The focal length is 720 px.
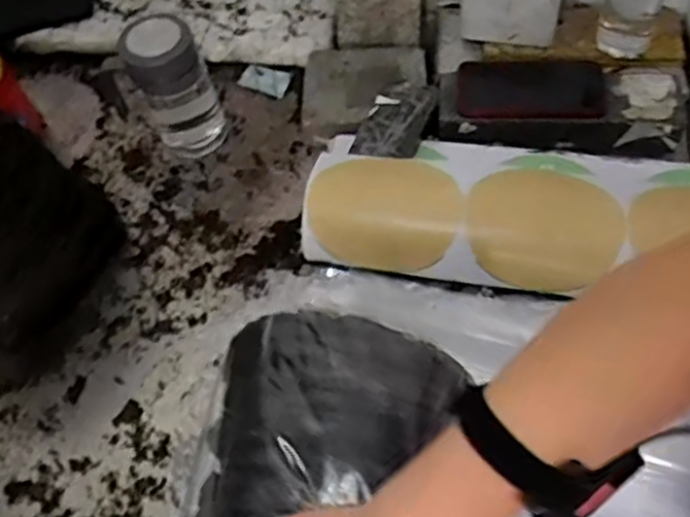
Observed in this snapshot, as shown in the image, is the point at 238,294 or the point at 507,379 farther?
the point at 238,294

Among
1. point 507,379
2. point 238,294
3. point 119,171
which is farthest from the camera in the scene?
point 119,171

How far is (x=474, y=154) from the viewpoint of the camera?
797 millimetres

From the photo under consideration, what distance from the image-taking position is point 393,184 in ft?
2.376

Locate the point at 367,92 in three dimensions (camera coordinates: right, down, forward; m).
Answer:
(0.027, -0.197, 0.841)

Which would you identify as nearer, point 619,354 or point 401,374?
point 619,354

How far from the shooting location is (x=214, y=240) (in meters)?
0.815

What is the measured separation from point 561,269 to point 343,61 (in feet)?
1.204

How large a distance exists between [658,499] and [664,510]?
0.011 m

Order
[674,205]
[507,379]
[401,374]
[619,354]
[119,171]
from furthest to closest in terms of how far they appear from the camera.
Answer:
[119,171] > [674,205] > [401,374] > [507,379] > [619,354]

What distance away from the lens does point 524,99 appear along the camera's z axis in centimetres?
84.4

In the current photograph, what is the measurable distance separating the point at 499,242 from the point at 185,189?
37.0cm

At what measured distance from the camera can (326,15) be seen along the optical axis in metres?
0.911

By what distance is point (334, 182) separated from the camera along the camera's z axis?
0.727m

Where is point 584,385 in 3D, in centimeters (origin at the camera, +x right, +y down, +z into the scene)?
(11.2, 5.9, 33.2)

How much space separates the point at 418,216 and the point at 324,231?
99mm

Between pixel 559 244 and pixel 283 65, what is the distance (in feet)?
1.411

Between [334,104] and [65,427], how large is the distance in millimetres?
441

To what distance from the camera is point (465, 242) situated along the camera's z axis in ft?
2.396

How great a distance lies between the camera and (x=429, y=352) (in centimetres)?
51.3

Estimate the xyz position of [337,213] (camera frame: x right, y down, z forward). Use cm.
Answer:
(-0.7, -4.7, 73.8)

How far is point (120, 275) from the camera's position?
31.56 inches
